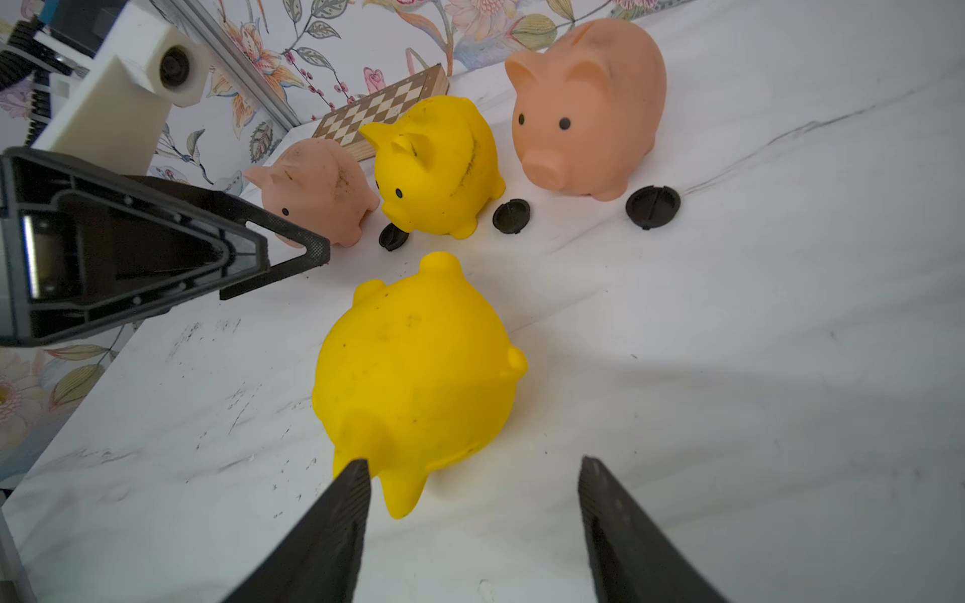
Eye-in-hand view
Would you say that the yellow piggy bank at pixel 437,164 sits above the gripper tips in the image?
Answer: yes
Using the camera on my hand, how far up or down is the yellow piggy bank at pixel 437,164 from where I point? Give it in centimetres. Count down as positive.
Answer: -5.2
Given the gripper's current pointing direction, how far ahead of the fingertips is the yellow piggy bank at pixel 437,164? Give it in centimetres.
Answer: 21.1
